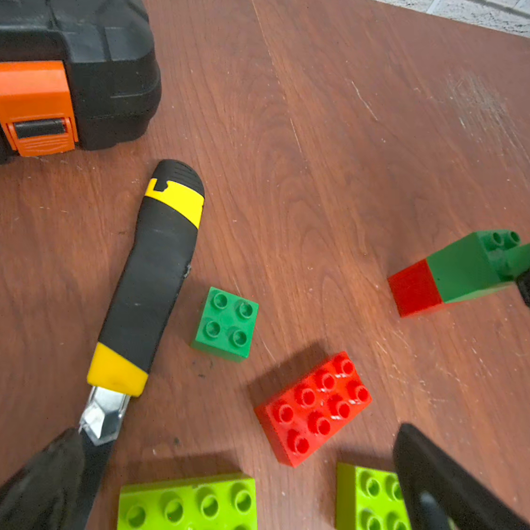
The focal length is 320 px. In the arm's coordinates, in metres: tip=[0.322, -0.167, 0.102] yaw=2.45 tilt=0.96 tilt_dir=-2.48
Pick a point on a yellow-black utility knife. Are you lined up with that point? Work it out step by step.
Yellow-black utility knife: at (148, 279)
Going straight down, the gripper lands at: (194, 429)
Offset right in the image ≈ -0.034 m
Offset up in the image ≈ 0.072 m
Image right, in the arm's axes = (cos(yaw), sin(yaw)) = (cos(2.45), sin(2.45)) = (-0.770, 0.638)
Image up, in the arm's axes = (-sin(yaw), cos(yaw)) = (-0.638, -0.770)
Move = offset right × image right + offset up × image up = -0.034 × (-0.770, 0.638) + 0.072 × (-0.638, -0.770) = (-0.020, -0.077) m
New position = tip + move = (0.322, -0.167) + (-0.020, -0.077) = (0.302, -0.244) m
Length of the move = √((-0.020)² + (-0.077)²) = 0.080 m
Lined up (within 0.02 m)? 0.080 ≥ 0.02, so no
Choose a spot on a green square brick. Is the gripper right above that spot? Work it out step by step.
Green square brick: at (226, 321)
Going straight down, the gripper lands at: (194, 429)
Offset right in the image ≈ 0.012 m
Offset up in the image ≈ 0.051 m
Image right, in the arm's axes = (cos(yaw), sin(yaw)) = (cos(2.45), sin(2.45)) = (-0.770, 0.638)
Image up, in the arm's axes = (-sin(yaw), cos(yaw)) = (-0.638, -0.770)
Move = offset right × image right + offset up × image up = 0.012 × (-0.770, 0.638) + 0.051 × (-0.638, -0.770) = (-0.042, -0.032) m
New position = tip + move = (0.322, -0.167) + (-0.042, -0.032) = (0.280, -0.199) m
Length of the move = √((-0.042)² + (-0.032)²) = 0.053 m
Lined up (within 0.02 m)? 0.053 ≥ 0.02, so no
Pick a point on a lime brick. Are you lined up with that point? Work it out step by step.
Lime brick: at (188, 502)
Going straight down, the gripper lands at: (194, 429)
Offset right in the image ≈ -0.003 m
Offset up in the image ≈ -0.027 m
Image right, in the arm's axes = (cos(yaw), sin(yaw)) = (cos(2.45), sin(2.45)) = (-0.770, 0.638)
Image up, in the arm's axes = (-sin(yaw), cos(yaw)) = (-0.638, -0.770)
Move = offset right × image right + offset up × image up = -0.003 × (-0.770, 0.638) + (-0.027) × (-0.638, -0.770) = (0.020, 0.019) m
New position = tip + move = (0.322, -0.167) + (0.020, 0.019) = (0.342, -0.148) m
Length of the move = √(0.020² + 0.019²) = 0.028 m
Lined up (within 0.02 m)? 0.028 ≥ 0.02, so no
